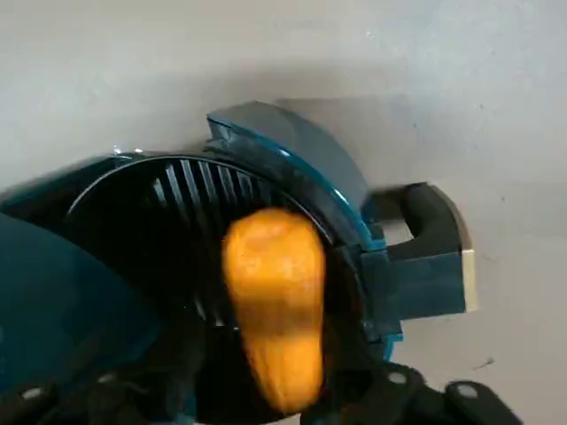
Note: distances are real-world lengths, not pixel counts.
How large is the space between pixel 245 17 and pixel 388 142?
0.457 feet

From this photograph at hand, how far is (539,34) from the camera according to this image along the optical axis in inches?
8.61

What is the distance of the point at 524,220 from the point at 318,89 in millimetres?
189

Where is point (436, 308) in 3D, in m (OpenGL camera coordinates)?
(0.074, -0.046, -0.169)

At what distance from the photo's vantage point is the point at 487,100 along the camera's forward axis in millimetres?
238

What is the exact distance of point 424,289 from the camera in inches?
6.59

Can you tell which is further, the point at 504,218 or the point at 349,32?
the point at 504,218

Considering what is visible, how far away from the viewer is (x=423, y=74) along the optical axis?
0.785 feet

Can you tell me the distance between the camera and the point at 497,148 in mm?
249

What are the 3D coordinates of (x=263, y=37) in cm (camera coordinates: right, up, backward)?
(-1.7, 13.0, -24.9)

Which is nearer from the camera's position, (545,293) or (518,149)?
(518,149)

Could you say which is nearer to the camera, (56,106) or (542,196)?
(542,196)

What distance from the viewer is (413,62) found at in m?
0.237

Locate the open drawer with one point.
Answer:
(306, 165)

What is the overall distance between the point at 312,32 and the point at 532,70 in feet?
0.492

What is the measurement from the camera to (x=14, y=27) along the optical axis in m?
0.279

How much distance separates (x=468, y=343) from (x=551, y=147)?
186mm

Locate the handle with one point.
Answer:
[433, 235]

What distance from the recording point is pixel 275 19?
0.795 ft
